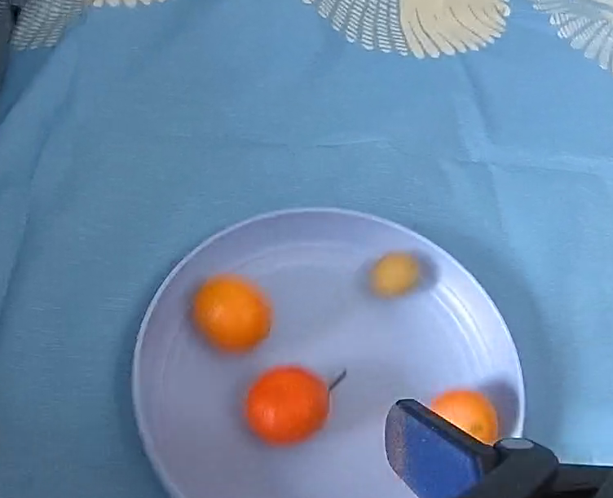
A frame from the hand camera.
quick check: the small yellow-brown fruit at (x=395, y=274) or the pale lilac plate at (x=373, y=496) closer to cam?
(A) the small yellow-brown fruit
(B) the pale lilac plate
B
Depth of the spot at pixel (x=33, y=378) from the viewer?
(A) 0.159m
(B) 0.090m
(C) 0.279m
C
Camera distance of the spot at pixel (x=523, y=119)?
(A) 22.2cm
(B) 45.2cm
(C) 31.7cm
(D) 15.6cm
B
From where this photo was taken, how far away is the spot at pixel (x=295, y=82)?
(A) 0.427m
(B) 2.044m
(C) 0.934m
A
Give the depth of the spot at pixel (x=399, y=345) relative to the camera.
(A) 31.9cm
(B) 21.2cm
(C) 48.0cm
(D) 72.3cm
A
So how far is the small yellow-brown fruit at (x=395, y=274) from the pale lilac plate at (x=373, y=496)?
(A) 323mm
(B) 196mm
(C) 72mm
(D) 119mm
D
